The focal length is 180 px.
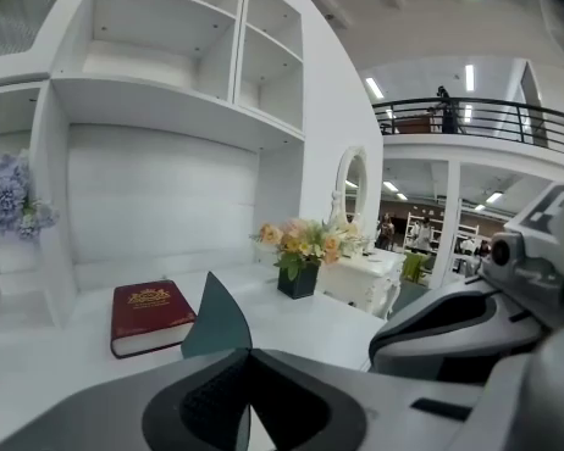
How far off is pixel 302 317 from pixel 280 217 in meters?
0.398

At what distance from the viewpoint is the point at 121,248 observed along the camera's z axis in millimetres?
442

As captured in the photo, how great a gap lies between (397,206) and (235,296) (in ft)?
20.068

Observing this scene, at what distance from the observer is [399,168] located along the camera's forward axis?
4330 mm

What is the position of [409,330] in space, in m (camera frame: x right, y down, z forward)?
(0.089, 0.066, 0.102)

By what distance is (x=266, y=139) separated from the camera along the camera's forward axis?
651mm

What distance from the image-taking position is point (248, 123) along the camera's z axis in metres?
0.522

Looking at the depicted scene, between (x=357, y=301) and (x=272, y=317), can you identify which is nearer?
(x=272, y=317)

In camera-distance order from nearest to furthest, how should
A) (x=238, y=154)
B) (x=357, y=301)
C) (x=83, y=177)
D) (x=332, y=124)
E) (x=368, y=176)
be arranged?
1. (x=83, y=177)
2. (x=238, y=154)
3. (x=357, y=301)
4. (x=332, y=124)
5. (x=368, y=176)

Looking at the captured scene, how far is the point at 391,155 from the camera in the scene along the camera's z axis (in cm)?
376.2

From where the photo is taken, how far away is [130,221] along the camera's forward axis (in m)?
0.461

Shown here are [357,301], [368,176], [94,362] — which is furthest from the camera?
[368,176]

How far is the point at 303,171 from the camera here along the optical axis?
2.152 feet

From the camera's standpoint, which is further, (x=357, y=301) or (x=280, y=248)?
(x=357, y=301)

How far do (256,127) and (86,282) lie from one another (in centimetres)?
70.9

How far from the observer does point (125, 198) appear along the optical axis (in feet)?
1.465

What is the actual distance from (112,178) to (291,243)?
549 mm

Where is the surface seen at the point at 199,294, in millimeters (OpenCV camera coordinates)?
(-232, 194, 462)

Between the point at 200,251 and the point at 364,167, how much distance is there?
156.2cm

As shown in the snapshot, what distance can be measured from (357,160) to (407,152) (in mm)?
2901

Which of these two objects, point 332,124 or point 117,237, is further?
point 332,124

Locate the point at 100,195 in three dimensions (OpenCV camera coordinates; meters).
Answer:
(-0.520, -0.115, 0.391)

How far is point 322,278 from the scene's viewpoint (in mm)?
1206
